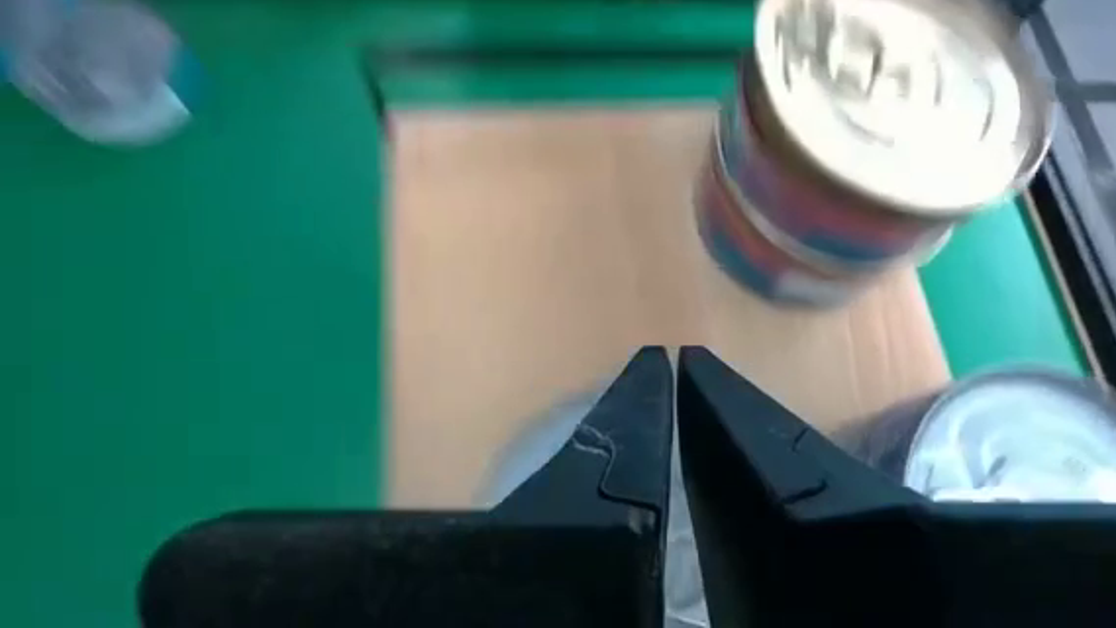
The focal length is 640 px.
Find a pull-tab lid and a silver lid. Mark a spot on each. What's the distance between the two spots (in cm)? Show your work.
Pull-tab lid: pixel (905, 95), depth ≈ 17.4 cm
Silver lid: pixel (1026, 438), depth ≈ 16.3 cm
Gap across the image ≈ 9.5 cm
Depth gap = 17.4 − 16.3 = 1.1 cm
Distance = √(gap across the image² + depth gap²) = √(9.5² + 1.1²) = 9.6 cm
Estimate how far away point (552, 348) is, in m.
0.218
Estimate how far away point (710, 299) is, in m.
0.234
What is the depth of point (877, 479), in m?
0.064
